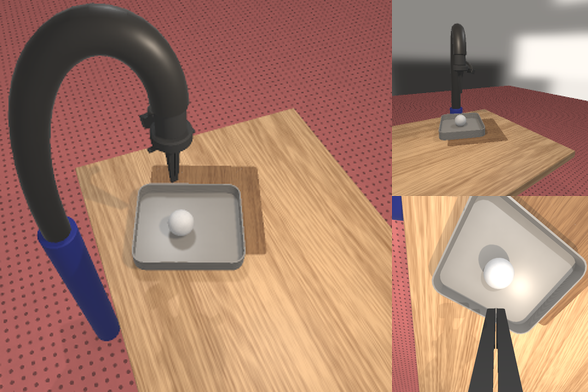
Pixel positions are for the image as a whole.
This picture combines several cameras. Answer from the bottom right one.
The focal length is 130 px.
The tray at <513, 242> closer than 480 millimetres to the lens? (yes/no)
Yes
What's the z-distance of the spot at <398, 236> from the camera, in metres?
0.903 metres
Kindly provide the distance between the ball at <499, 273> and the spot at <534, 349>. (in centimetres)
28.8 centimetres
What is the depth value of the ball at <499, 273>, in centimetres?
22.3 centimetres
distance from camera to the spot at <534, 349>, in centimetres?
38.6 centimetres
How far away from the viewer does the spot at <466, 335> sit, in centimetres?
37.0 centimetres
